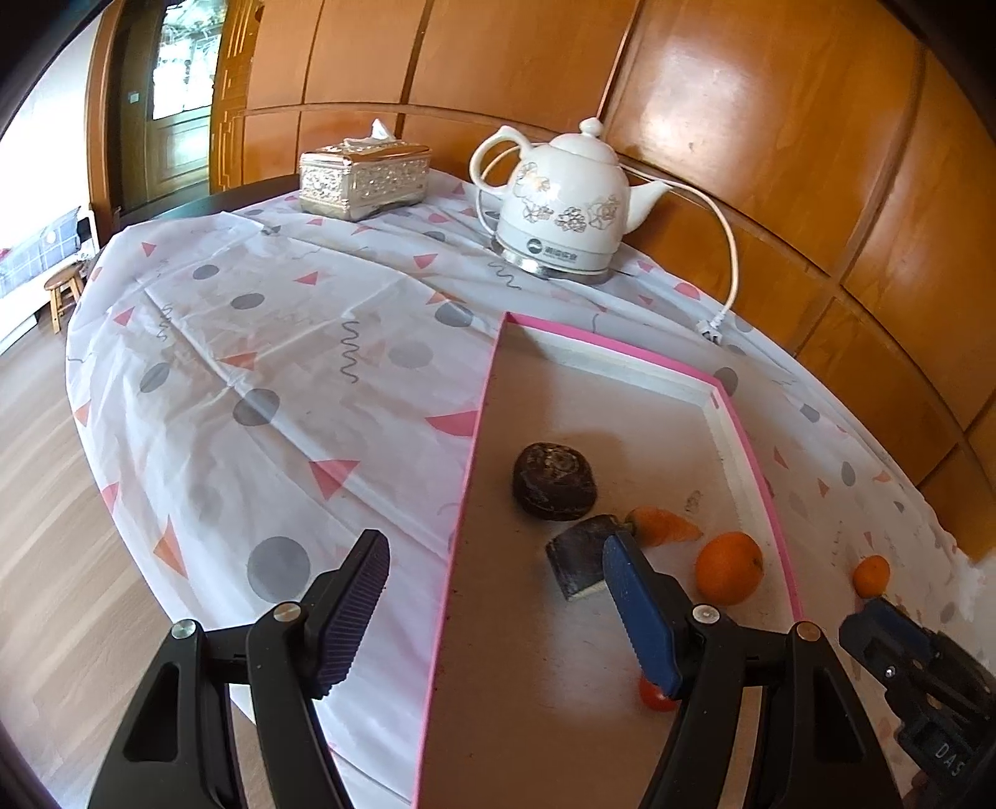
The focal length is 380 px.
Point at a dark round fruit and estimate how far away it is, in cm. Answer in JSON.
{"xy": [551, 476], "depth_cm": 17.5}
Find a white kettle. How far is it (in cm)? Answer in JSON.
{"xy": [568, 200], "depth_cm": 33.5}
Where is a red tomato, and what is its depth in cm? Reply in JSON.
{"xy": [648, 695], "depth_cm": 12.0}
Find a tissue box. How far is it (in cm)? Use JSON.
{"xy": [350, 181], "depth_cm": 37.5}
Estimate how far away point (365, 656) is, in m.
0.12
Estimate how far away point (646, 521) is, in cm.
17.4
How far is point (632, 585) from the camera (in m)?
0.09
